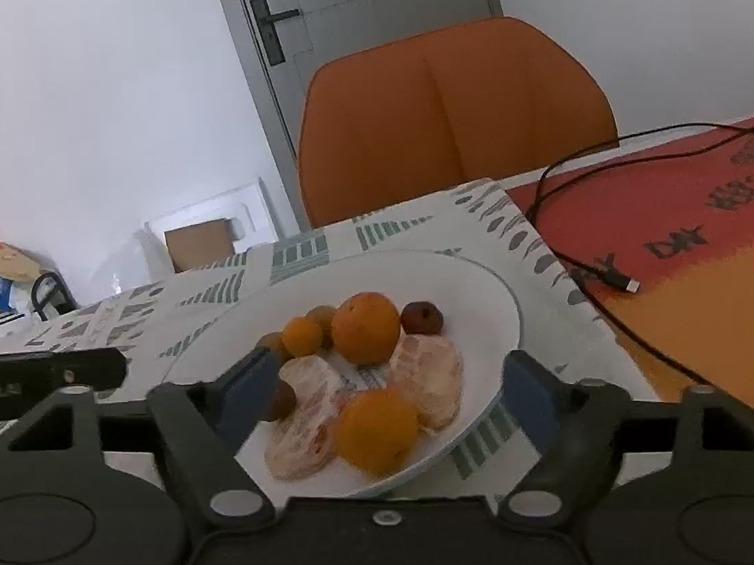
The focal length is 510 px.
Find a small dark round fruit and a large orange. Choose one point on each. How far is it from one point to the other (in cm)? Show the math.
Small dark round fruit: pixel (419, 318), depth ≈ 29.4 cm
Large orange: pixel (366, 321), depth ≈ 28.5 cm
Offset across the image ≈ 3.1 cm
Depth offset = 29.4 - 28.5 = 0.9 cm
Straight-line distance = sqrt(offset across the image^2 + depth offset^2) = sqrt(3.1^2 + 0.9^2) = 3.2 cm
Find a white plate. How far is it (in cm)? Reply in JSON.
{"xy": [480, 309], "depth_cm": 28.2}
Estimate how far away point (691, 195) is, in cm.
38.6
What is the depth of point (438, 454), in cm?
18.2
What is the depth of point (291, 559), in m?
0.047
